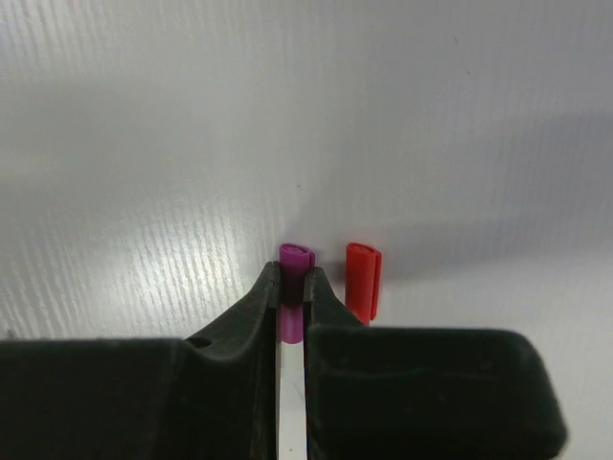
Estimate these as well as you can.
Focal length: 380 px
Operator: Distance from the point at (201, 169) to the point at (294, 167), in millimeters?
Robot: 34 mm.
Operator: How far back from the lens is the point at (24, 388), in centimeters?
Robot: 3.1 cm.
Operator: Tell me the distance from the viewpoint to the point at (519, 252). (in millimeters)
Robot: 153 mm.
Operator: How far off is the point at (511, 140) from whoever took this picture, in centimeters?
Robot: 13.6 cm.
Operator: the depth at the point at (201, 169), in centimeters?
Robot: 13.7 cm.
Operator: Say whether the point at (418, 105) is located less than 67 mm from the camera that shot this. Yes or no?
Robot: No.
